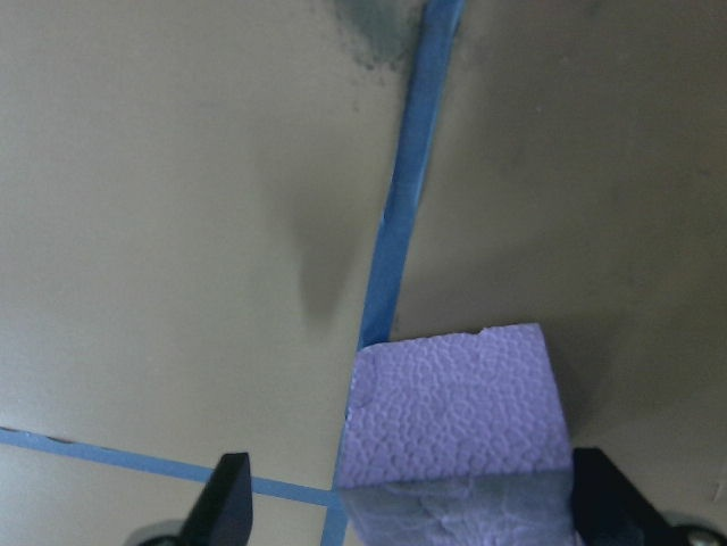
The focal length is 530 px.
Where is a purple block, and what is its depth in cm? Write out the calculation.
Pixel: (456, 404)
Edge pixels: (348, 415), (557, 395)
Size in pixels = √((557 − 348)² + (415 − 395)²) = 210 px
Physical size ≈ 5.8 cm
Depth = focal length × physical size / size in pixels = 530 × 5.8 / 210 = 14.6 cm
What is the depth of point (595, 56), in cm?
13.2
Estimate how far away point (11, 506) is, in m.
0.243
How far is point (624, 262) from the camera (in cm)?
15.7
